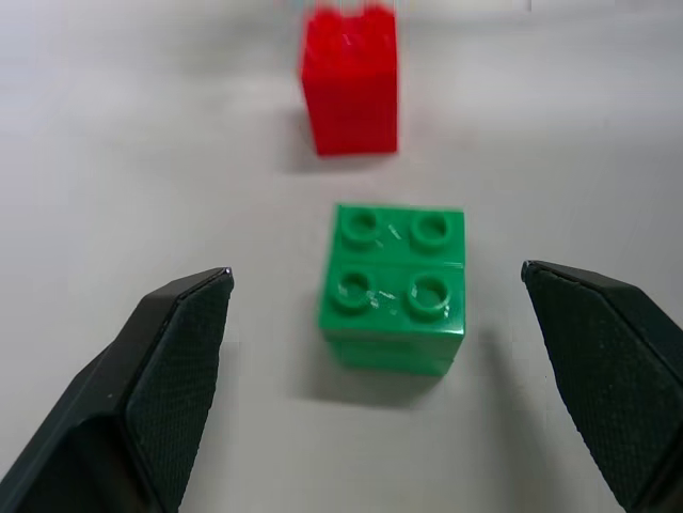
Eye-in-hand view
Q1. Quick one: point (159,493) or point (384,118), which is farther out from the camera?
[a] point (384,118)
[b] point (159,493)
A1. a

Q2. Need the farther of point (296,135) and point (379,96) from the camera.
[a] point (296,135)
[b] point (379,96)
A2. a

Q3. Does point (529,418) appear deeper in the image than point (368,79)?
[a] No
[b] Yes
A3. a

